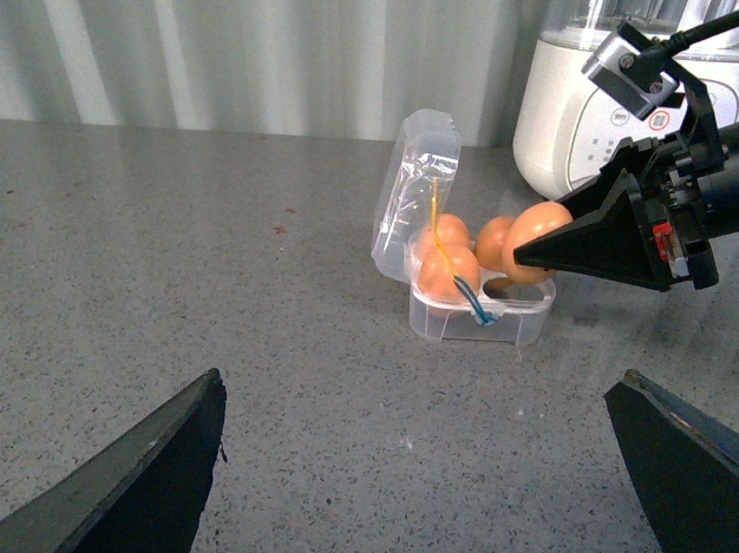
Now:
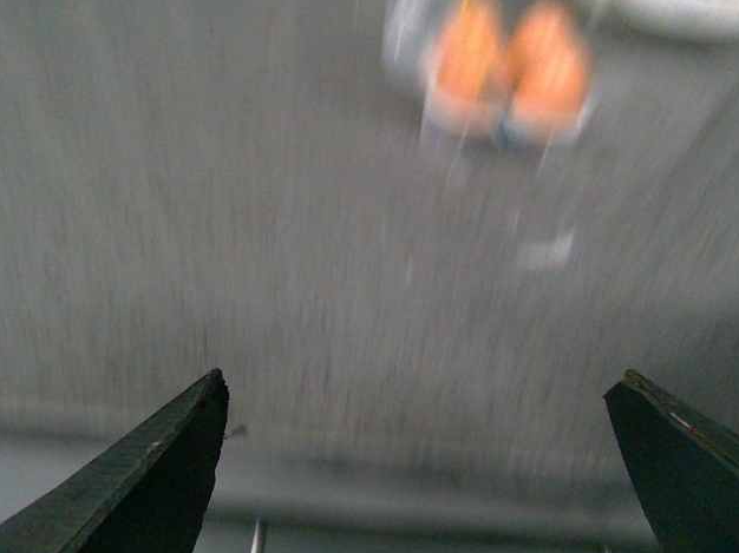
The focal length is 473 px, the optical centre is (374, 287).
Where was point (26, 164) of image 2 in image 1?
[63, 375]
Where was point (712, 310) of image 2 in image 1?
hidden
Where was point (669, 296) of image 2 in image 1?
hidden
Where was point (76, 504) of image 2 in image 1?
on the gripper
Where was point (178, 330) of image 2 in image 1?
hidden
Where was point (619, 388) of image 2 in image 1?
on the gripper
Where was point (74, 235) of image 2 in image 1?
[99, 438]
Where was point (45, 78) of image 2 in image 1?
[86, 299]
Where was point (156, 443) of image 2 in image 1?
on the gripper
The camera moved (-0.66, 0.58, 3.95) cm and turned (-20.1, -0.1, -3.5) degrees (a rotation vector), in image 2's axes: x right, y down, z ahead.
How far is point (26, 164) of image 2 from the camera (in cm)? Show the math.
In image 1: (63, 375)
Lens distortion: small
Corrected for the turn = (63, 375) rotated by (20.1, 0.1, 3.5) degrees = (63, 188)
Disparity in x = 63 − 26 = 37 px
Pixels from centre = 63 − 374 = -311 px
Depth = (focal length × move right − pixels from centre × move ahead) / disparity = (473 × (-0.66) − (-311) × 3.95) / 37 = (-312.18 − (-1228.45)) / 37 = 916.27 / 37 = 24.8 cm
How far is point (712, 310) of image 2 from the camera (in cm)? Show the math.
In image 1: hidden, so can't triangulate
Depth ≈ 22.8 cm
